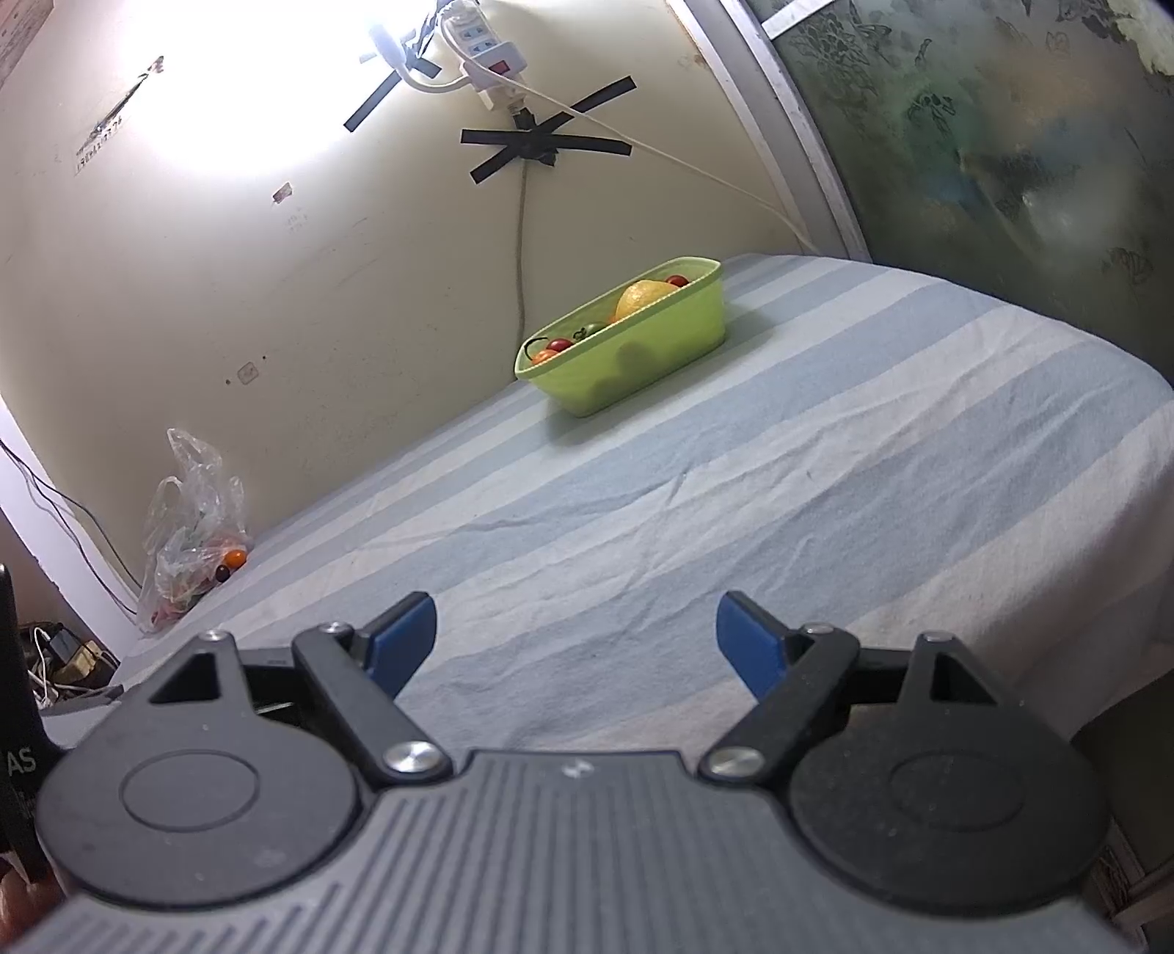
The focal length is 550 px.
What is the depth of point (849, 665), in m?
0.078
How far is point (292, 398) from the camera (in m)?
0.706
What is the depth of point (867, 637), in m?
0.153
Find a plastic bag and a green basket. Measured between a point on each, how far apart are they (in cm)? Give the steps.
Plastic bag: at (193, 528), depth ~ 67.9 cm
Green basket: at (670, 332), depth ~ 37.5 cm
Difference in the image plane ~ 67.1 cm
Depth difference = 67.9 - 37.5 = 30.4 cm
Total distance = sqrt(difference in the image plane**2 + depth difference**2) = sqrt(67.1**2 + 30.4**2) = 73.7 cm
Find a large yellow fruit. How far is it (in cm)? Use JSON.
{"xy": [642, 293], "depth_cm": 39.7}
